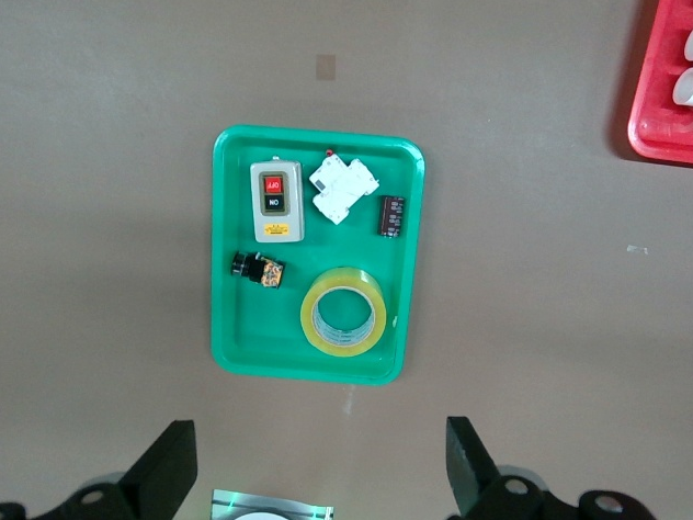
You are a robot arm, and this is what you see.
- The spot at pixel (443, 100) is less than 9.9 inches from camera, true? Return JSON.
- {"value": false}
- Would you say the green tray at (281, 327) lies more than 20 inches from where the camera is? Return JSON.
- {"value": true}
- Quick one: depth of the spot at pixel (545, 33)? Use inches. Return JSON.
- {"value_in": 20.3}
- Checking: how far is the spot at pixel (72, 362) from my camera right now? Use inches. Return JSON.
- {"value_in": 24.7}
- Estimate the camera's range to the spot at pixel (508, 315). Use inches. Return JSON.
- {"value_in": 23.3}
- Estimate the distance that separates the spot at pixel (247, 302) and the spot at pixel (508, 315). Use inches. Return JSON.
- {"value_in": 14.4}
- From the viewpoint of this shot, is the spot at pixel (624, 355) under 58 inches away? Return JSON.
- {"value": true}
